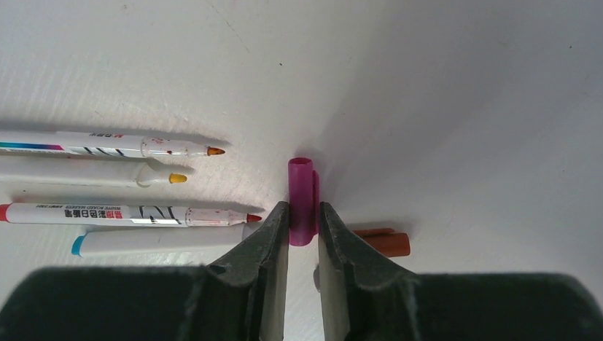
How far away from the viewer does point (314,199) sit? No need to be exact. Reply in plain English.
Roughly 15 centimetres.
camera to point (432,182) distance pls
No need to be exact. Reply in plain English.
Approximately 14 centimetres.
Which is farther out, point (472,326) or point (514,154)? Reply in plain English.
Probably point (514,154).
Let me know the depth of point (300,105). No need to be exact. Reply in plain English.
Roughly 14 centimetres from the viewpoint.
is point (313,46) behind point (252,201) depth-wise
Nope.
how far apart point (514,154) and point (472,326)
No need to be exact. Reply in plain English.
Looks like 13 centimetres.
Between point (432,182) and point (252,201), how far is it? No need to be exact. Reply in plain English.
I'd say 9 centimetres.
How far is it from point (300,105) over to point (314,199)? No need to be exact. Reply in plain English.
Close to 4 centimetres.
